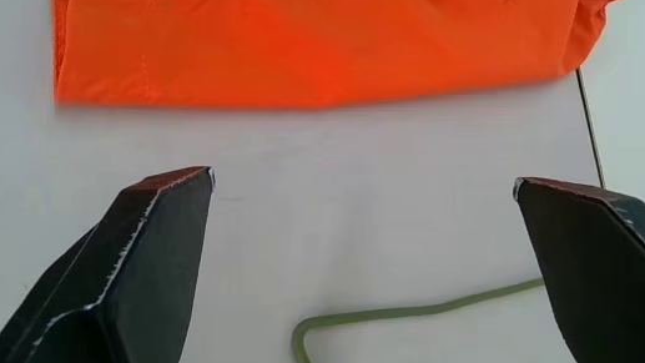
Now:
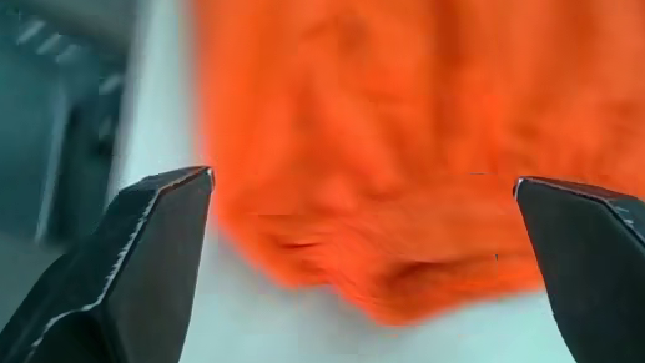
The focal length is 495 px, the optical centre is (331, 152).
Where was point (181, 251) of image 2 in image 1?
on the gripper
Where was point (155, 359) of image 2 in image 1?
on the gripper
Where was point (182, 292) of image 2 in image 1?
on the gripper
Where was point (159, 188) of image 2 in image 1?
on the gripper
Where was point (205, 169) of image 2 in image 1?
on the gripper
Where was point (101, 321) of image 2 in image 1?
on the gripper
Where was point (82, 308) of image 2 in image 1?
on the gripper
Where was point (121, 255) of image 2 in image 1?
on the gripper
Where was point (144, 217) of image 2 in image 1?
on the gripper
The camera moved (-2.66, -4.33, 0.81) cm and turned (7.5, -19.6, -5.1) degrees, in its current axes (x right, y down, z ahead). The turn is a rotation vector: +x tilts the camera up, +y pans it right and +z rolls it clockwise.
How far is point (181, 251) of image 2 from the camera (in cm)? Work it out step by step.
In image 1: it moves with the camera, so can't triangulate
Depth: about 8.1 cm
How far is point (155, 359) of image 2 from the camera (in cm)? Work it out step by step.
In image 1: it moves with the camera, so can't triangulate
Depth: about 6.9 cm
